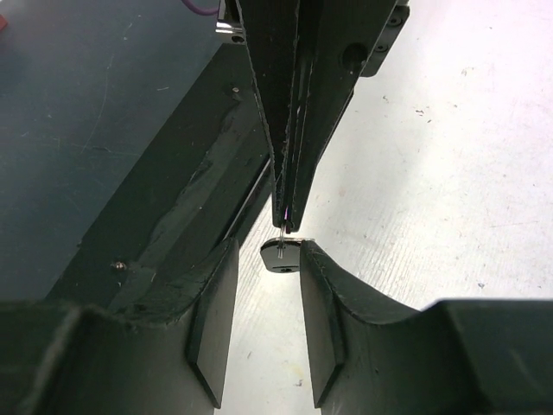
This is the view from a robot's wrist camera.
what's the real distance the spot at pixel (x=117, y=322) to the spot at pixel (x=370, y=257)
A: 68.8 centimetres
B: 14.4 centimetres
C: 31.5 centimetres
D: 6.6 centimetres
-> C
Depth check: which is nearer the camera, the spot at pixel (x=291, y=203) or the spot at pixel (x=544, y=132)?
A: the spot at pixel (x=544, y=132)
B: the spot at pixel (x=291, y=203)
-> B
What's the front-to-back distance from the spot at pixel (x=117, y=322) to the spot at pixel (x=441, y=259), relative to the camera?
A: 17.2 centimetres
B: 78.6 centimetres
C: 47.4 centimetres
D: 28.6 centimetres
-> D
Depth reading at the spot at pixel (x=370, y=257)?
A: 33.2 centimetres
B: 16.7 centimetres
-> A
Depth estimate for the spot at pixel (x=364, y=207), please.
A: 104.7 centimetres
B: 60.7 centimetres
C: 20.4 centimetres
D: 35.2 centimetres
-> D
How far off is the spot at pixel (x=364, y=207) from the spot at pixel (x=544, y=132)?
A: 11.1 centimetres
B: 22.2 centimetres
C: 5.6 centimetres
-> B
How far does the camera sit from the spot at pixel (x=367, y=154)?
A: 7.9 centimetres
B: 17.3 centimetres
C: 3.6 centimetres
D: 37.5 centimetres
-> D
How far is the spot at pixel (x=367, y=154) away from the spot at pixel (x=291, y=203)?
A: 88.8 centimetres
B: 13.7 centimetres
C: 25.6 centimetres
D: 47.7 centimetres
-> C
